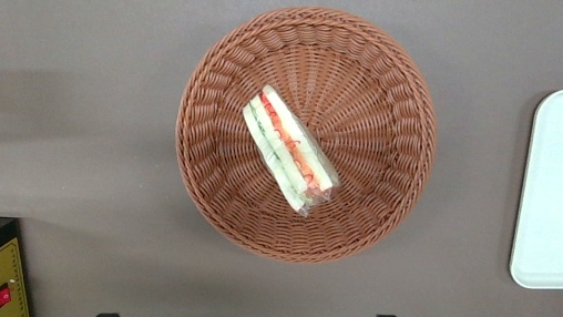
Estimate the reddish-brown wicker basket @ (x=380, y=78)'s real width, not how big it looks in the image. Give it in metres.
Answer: about 0.292m
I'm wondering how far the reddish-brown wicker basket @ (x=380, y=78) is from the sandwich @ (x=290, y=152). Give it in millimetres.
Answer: about 147mm
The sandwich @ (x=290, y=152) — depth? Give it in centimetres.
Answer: about 45.1cm
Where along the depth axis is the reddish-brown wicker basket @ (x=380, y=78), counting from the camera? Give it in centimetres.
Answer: about 50.1cm
